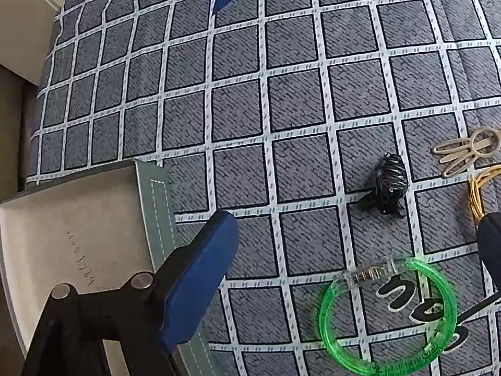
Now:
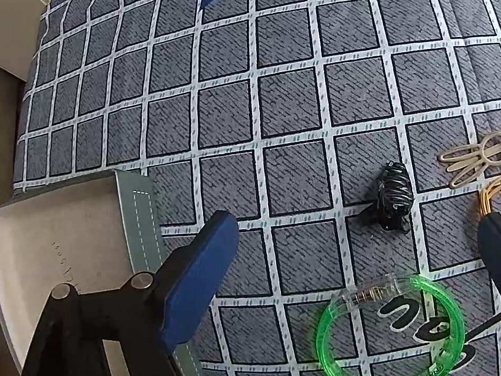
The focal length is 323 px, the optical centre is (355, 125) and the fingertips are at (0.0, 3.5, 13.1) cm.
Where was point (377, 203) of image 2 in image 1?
[375, 190]
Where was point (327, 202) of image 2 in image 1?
[331, 190]
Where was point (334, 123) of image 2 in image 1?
[337, 118]
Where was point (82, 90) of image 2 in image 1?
[98, 88]
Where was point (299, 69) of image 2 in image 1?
[305, 69]
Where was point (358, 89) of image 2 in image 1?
[359, 88]
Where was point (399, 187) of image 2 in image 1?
[396, 175]
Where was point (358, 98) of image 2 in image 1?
[358, 96]
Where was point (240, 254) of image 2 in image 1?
[250, 238]
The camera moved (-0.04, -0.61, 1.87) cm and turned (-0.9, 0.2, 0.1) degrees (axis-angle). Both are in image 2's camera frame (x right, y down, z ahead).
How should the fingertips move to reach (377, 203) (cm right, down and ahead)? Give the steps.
Match in image 1: (375, 190)
Lens distortion: too large to triangulate
Depth ≈ 16.4 cm
Right of the camera = (x − centre x) × depth / focal length = (377 − 355) × 16.4 / 323 = 1.1 cm
Down from the camera = (y − centre y) × depth / focal length = (203 − 125) × 16.4 / 323 = 4.0 cm
From the fingertips = (right, down, depth) − fingertips = (1.1, 4.0, 16.4) − (0.0, 3.5, 13.1) = (1.1, 0.5, 3.3) cm
Between the fingers? no
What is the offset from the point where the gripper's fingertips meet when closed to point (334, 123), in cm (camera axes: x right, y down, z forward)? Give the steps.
Match in image 1: (337, 118)
Lens distortion: small
Corrected for the turn = (337, 118) rotated by (0.9, -0.2, -0.1) degrees = (336, 113)
Parallax in y = 113 − 123 = -10 px
Pixels from centre = 113 − 125 = -12 px
Depth = (focal length × move down − pixels from centre × move ahead) / parallax = (323 × (-0.61) − (-12) × 1.87) / (-10) = (-197.03 − (-22.44)) / (-10) = -174.59 / (-10) = 17.5 cm
Right of the camera = (x − centre x) × depth / focal length = (334 − 355) × 17.5 / 323 = -1.1 cm
Down from the camera = (y − centre y) × depth / focal length = (123 − 125) × 17.5 / 323 = -0.1 cm
From the fingertips = (right, down, depth) − fingertips = (-1.1, -0.1, 17.5) − (0.0, 3.5, 13.1) = (-1.1, -3.6, 4.4) cm
Between the fingers? no
